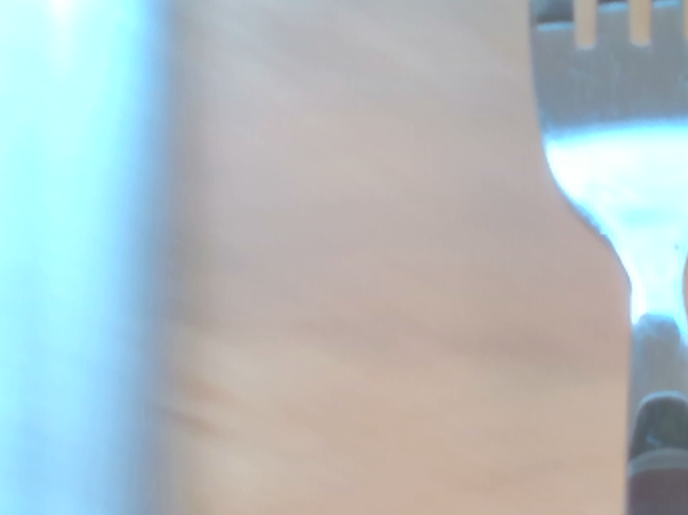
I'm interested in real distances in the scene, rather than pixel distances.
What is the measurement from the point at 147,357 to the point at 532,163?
81mm

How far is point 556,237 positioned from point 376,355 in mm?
40

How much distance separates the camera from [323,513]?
22.3cm

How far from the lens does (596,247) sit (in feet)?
0.737

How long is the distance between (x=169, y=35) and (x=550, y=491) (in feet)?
0.369

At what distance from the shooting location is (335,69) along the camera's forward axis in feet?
0.763

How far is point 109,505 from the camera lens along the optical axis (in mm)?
226

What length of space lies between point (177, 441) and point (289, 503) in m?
0.024

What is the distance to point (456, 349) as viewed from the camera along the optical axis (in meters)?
0.224

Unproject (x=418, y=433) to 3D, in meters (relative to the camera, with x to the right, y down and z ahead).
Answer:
(0.014, 0.033, 0.223)

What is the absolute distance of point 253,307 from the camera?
229mm

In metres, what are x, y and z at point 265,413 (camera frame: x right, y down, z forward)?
(-0.015, 0.029, 0.226)

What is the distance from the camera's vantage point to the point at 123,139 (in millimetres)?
236

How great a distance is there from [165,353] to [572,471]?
3.10 inches

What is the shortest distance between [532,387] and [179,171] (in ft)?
0.256

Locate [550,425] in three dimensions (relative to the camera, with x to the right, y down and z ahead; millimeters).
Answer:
(38, 31, 221)

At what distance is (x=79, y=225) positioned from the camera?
234 mm

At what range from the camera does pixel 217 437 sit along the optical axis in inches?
8.90
